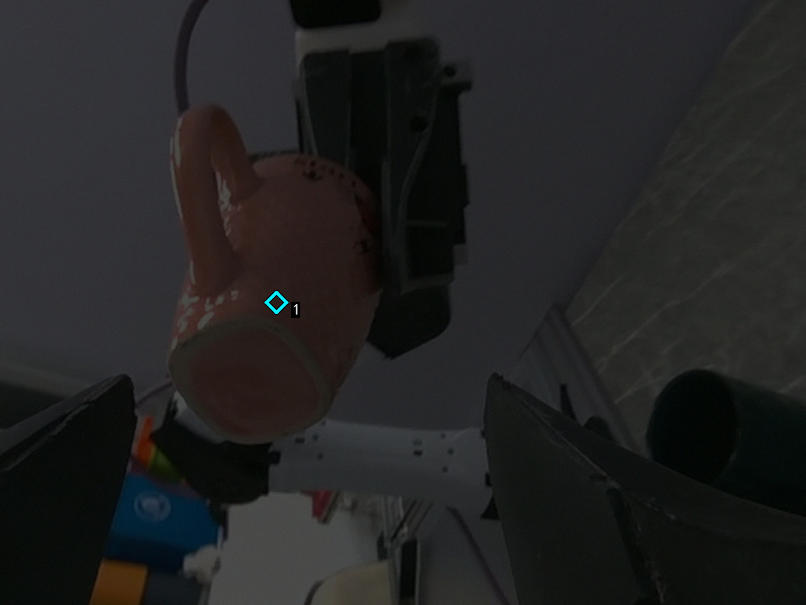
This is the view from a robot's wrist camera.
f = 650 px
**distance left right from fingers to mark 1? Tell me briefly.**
From here, 0.4 in left.

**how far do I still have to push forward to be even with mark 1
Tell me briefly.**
1.3 in more.

